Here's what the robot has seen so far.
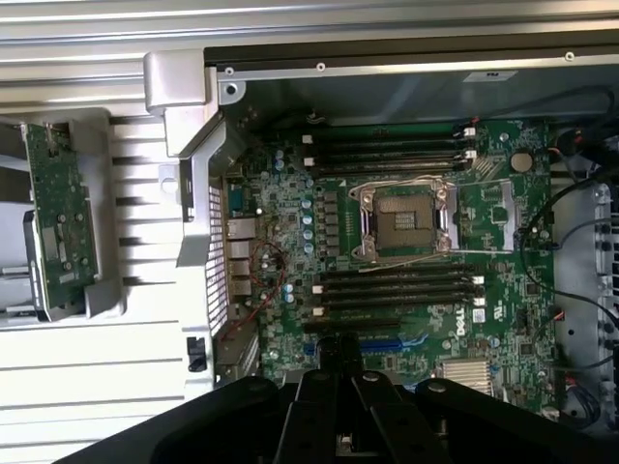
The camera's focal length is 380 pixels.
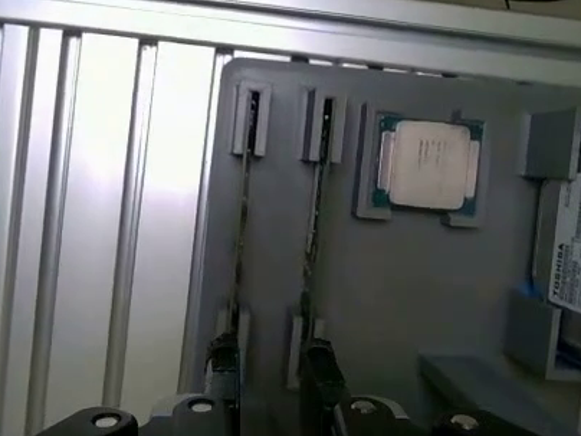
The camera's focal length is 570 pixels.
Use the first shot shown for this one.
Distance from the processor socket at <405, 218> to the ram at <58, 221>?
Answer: 30.3 cm
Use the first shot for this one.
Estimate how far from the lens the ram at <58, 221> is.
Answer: 31.4 cm
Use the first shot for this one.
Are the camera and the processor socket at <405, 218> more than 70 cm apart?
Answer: no
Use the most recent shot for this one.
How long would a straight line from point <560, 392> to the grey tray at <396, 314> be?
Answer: 10.0 cm
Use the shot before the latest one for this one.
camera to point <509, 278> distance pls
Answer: 36.2 cm
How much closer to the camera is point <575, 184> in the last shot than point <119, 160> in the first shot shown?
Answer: 9.9 cm
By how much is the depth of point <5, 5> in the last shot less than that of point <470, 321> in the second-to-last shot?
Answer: 9.8 cm
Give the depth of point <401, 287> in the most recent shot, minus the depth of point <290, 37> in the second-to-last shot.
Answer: -6.3 cm
